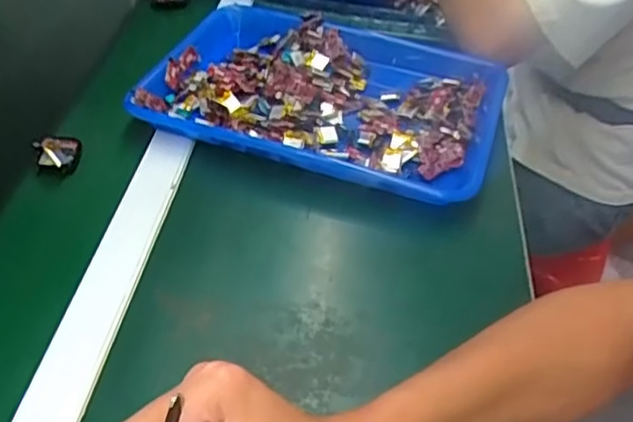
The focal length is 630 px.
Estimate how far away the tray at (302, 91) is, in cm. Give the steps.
Opposite edges: (156, 66), (491, 153)
Real span ≈ 35.7 cm
Span in the image = √((491 − 156)² + (153 − 66)²) = 346 px
Depth = focal length × real span ÷ span in the image = 630 × 35.7 ÷ 346 = 65.0 cm
